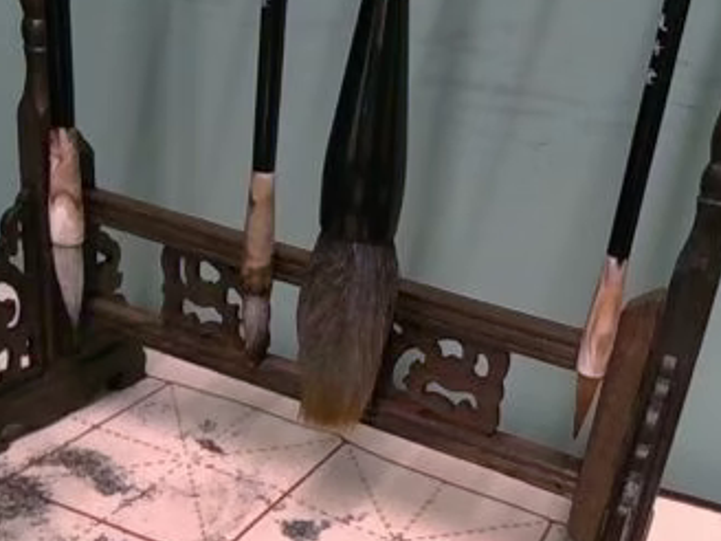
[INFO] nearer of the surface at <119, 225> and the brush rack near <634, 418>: brush rack near <634, 418>
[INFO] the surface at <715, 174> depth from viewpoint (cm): 23.1
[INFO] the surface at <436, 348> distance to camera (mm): 293
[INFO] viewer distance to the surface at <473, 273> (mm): 395
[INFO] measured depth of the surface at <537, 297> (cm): 38.4
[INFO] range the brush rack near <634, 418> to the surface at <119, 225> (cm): 20.3
